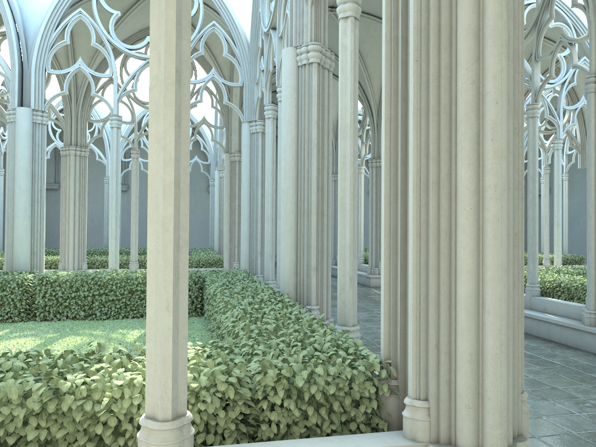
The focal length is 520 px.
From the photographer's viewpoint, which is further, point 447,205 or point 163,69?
point 447,205

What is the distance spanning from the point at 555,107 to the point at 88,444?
23.8 m

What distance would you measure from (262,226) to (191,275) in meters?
1.93

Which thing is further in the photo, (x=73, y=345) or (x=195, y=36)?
(x=195, y=36)

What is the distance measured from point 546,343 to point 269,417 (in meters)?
6.58

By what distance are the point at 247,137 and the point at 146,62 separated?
100 inches

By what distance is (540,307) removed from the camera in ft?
29.5

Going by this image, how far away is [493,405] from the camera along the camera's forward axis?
2633mm

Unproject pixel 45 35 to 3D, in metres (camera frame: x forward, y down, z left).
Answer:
(10.16, -3.71, 4.97)

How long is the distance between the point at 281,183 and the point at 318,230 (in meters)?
0.77

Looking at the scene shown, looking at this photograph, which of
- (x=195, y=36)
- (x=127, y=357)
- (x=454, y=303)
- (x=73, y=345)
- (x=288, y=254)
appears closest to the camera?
(x=454, y=303)

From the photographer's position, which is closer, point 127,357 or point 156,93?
point 156,93

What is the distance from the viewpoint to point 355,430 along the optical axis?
10.2ft

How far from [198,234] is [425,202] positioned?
2575 cm

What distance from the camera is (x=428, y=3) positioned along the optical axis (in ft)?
9.39

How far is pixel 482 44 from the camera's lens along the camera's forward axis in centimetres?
273

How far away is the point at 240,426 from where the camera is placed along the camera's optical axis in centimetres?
302

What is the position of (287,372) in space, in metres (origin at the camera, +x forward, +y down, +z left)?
(3.08, 0.89, 0.06)

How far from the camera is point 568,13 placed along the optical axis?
12.8 meters

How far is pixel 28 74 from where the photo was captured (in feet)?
33.7

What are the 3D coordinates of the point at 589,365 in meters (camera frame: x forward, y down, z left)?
(6.72, 1.85, -3.80)

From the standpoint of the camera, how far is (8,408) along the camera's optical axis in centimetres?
270

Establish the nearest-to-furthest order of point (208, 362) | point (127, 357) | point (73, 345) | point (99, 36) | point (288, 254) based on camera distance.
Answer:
point (208, 362), point (127, 357), point (288, 254), point (73, 345), point (99, 36)
